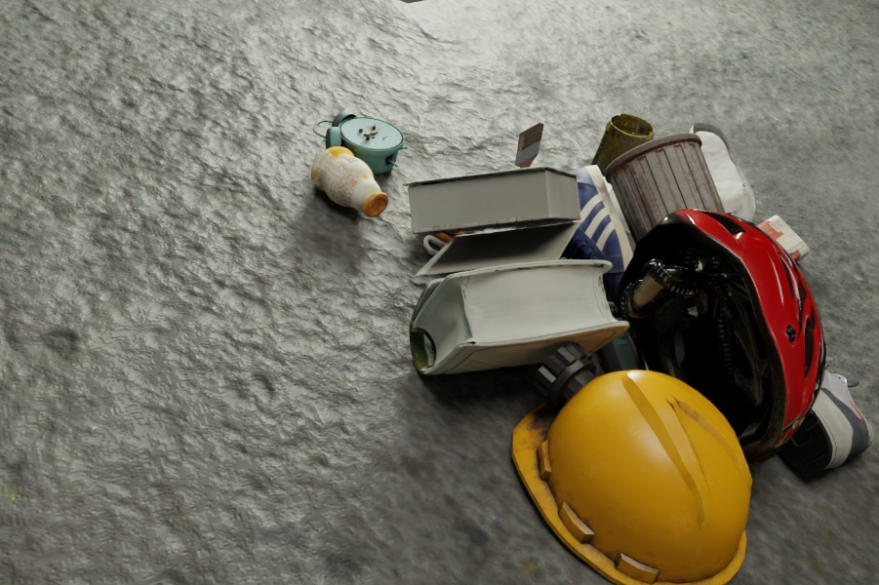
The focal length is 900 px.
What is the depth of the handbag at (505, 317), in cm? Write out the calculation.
Edges: (411, 352), (628, 324)
Real size across the line of sight ≈ 23.1 cm
Apparent size = √((628 - 411)² + (352 - 324)²) = 219 px
Distance from the camera = focal length × real size / apparent size = 900 × 23.1 / 219 = 94.9 cm
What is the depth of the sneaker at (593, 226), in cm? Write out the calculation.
Edges: (587, 165), (613, 302)
Real size across the line of sight ≈ 17.6 cm
Apparent size = √((613 - 587)² + (302 - 165)²) = 139 px
Distance from the camera = focal length × real size / apparent size = 900 × 17.6 / 139 = 114.0 cm
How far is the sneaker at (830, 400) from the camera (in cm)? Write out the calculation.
Edges: (817, 312), (748, 460)
Real size across the line of sight ≈ 18.9 cm
Apparent size = √((817 - 748)² + (460 - 312)²) = 163 px
Distance from the camera = focal length × real size / apparent size = 900 × 18.9 / 163 = 104.4 cm
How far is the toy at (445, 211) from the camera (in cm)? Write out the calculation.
Edges: (410, 211), (481, 206)
Real size across the line of sight ≈ 9.3 cm
Apparent size = √((481 - 410)² + (211 - 206)²) = 71 px
Distance from the camera = focal length × real size / apparent size = 900 × 9.3 / 71 = 117.9 cm
